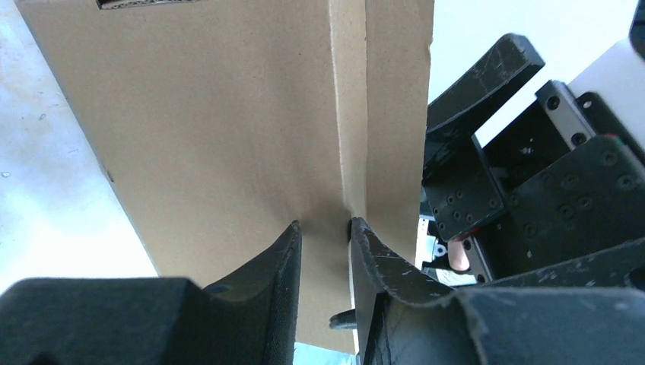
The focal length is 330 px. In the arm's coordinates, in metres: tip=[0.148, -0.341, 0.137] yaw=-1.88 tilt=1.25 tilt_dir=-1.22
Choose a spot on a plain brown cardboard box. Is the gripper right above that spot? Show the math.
Plain brown cardboard box: pixel (247, 102)
Spot straight below the gripper: (327, 225)
Offset right in the picture ≈ -0.025 m
Offset up in the picture ≈ 0.054 m
Picture right, in the arm's axes = (cos(yaw), sin(yaw)) = (cos(-1.88), sin(-1.88)) = (-0.304, -0.953)
Picture up, in the arm's axes = (-sin(yaw), cos(yaw)) = (0.953, -0.304)
Move = offset right · picture right + offset up · picture up = -0.025 · (-0.304, -0.953) + 0.054 · (0.953, -0.304) = (0.059, 0.007) m
Goal = tip + move = (0.148, -0.341) + (0.059, 0.007) = (0.207, -0.334) m
Distance to move = √(0.059² + 0.007²) = 0.059 m
Lined up (within 0.02 m)? 0.059 ≥ 0.02, so no
